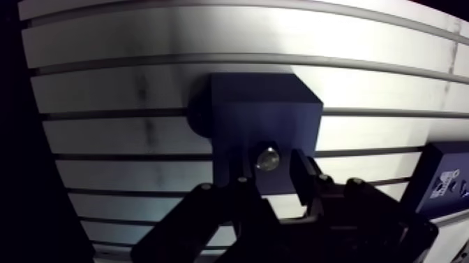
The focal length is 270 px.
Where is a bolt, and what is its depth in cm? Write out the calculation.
Position in the image: (267, 157)
Endpoints: (259, 169), (277, 151)
Size in pixels = sqrt((277 - 259)**2 + (169 - 151)**2) = 25 px
Real size ~ 1.7 cm
Depth = focal length * real size / size in pixels = 270 * 1.7 / 25 = 18.4 cm
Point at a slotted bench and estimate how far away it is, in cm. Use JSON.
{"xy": [125, 140], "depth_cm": 25.6}
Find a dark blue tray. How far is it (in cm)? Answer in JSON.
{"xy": [434, 171], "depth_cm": 26.3}
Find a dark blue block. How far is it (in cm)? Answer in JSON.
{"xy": [265, 105], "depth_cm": 17.0}
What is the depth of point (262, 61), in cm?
22.9
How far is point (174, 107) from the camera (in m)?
0.24
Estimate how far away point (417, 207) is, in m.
0.29
